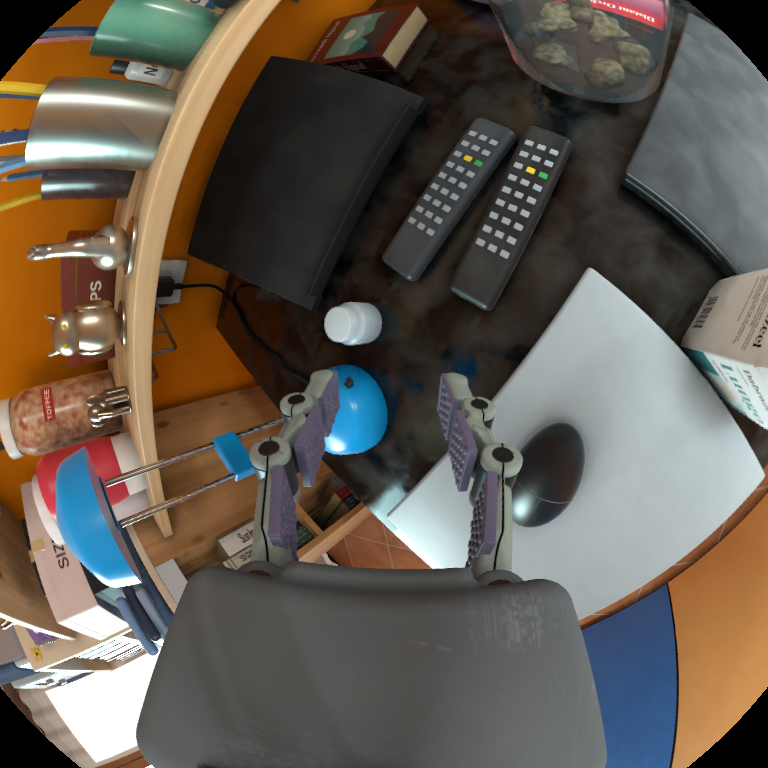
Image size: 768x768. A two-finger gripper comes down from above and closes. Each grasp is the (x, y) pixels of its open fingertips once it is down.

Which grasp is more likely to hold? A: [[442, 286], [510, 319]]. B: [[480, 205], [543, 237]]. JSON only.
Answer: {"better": "B", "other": "off_balance"}

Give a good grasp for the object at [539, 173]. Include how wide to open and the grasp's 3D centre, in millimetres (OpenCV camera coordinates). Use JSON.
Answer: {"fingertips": [[482, 201], [545, 235]], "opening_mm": 67, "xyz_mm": [115, -149, 217]}

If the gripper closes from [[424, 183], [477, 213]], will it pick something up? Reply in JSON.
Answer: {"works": true}

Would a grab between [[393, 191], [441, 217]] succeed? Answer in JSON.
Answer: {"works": false, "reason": "finger_hits_object"}

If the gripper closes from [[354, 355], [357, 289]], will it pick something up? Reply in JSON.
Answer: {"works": true}

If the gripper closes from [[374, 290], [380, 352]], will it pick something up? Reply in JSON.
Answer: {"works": false, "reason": "slips"}

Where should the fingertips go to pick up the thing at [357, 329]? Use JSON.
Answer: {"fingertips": [[356, 292], [359, 352]]}

